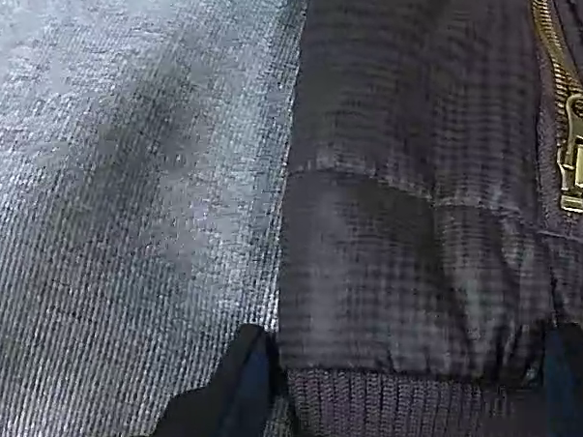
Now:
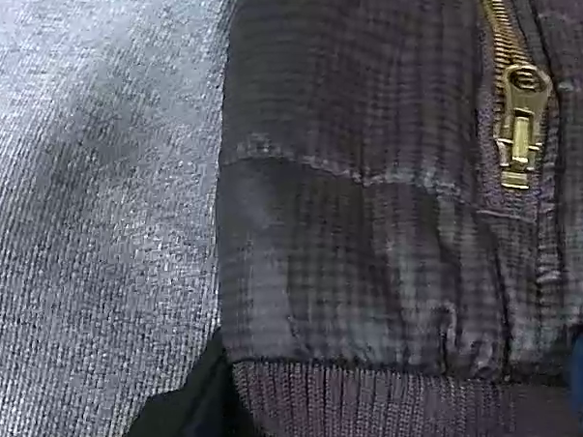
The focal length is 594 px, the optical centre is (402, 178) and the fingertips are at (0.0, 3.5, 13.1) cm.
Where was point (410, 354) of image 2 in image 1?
[474, 368]
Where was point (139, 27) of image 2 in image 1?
[203, 14]
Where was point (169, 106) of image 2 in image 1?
[232, 100]
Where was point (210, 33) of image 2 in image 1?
[271, 27]
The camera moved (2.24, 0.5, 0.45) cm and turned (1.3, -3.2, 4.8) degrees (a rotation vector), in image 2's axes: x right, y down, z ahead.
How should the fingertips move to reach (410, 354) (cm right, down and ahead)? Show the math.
Same point in image 1: (474, 368)
Lens distortion: small
With the camera's turn undone = (474, 368) rotated by (-1.3, 3.2, -4.8) degrees = (525, 377)
Shift in x = 525 - 410 = 115 px
Pixels from centre = 525 - 402 = 123 px
Depth = (focal length * move right - pixels from centre * move ahead) / shift = (594 * 2.24 - 123 * 0.45) / 115 = (1330.56 - 55.35) / 115 = 1275.21 / 115 = 11.1 cm
Right of the camera: about 0.2 cm
Down from the camera: about 3.4 cm
From the fingertips = (right, down, depth) - fingertips = (0.2, 3.4, 11.1) - (0.0, 3.5, 13.1) = (0.2, -0.1, -2.0) cm
Between the fingers? yes
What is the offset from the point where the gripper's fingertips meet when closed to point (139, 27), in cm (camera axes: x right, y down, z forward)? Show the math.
Same point in image 1: (203, 14)
Lens distortion: too large to triangulate
Depth by eye: about 14.8 cm
Right of the camera: about -7.2 cm
Down from the camera: about -4.1 cm
From the fingertips = (right, down, depth) - fingertips = (-7.2, -4.1, 14.8) - (0.0, 3.5, 13.1) = (-7.2, -7.6, 1.7) cm
Between the fingers? no
